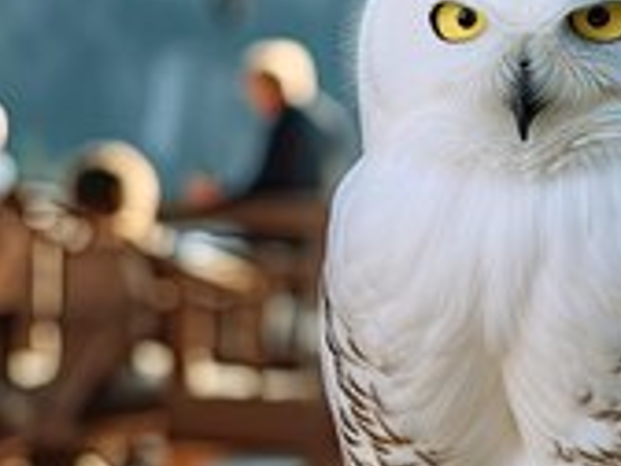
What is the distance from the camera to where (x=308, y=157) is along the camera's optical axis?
7699 millimetres

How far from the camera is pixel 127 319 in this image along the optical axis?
6.55 m

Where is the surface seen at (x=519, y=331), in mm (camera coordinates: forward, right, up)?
(1500, 117, -55)

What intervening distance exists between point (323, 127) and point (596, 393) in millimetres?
6477

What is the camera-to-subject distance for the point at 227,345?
329 inches

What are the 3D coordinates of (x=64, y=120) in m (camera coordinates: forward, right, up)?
(37.68, -3.40, 1.57)

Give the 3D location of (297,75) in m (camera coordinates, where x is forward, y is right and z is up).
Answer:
(8.32, -0.04, 0.49)

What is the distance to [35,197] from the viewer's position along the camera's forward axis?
27.1 ft

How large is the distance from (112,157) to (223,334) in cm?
162

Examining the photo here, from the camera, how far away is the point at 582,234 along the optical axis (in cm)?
147

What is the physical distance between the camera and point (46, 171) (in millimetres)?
36465

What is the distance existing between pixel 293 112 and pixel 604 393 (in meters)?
6.33

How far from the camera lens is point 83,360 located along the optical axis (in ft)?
21.4

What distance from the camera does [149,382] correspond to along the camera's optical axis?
22.1 feet

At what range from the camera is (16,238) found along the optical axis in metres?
7.12
